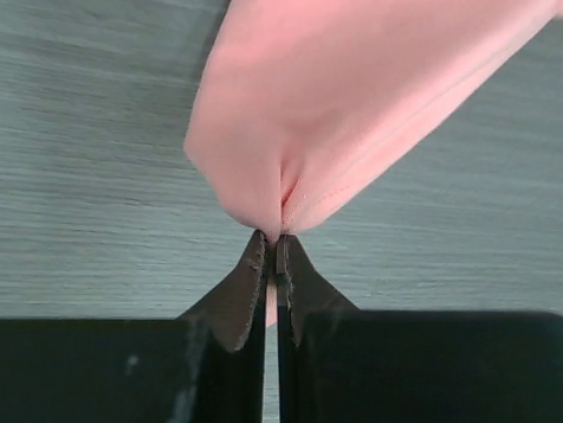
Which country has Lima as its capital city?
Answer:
Lima is the capital city of Peru.
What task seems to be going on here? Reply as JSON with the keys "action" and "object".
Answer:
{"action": "gripping and moving", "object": "pink cloth"}
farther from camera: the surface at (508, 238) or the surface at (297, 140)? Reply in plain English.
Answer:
The surface at (508, 238) is more distant.
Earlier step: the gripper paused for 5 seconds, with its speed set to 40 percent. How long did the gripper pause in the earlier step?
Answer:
The gripper paused for 5 seconds.
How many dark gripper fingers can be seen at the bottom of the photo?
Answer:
There are two dark gripper fingers.
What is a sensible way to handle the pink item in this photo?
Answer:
Hold it firmly enough that it doesn't slip, and move it slowly so the fabric isn't pulled or snagged.
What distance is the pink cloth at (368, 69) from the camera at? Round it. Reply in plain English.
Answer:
0.24 m from the camera.
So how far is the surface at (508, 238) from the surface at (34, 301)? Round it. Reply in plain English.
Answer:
Around 0.28 m, point to point.
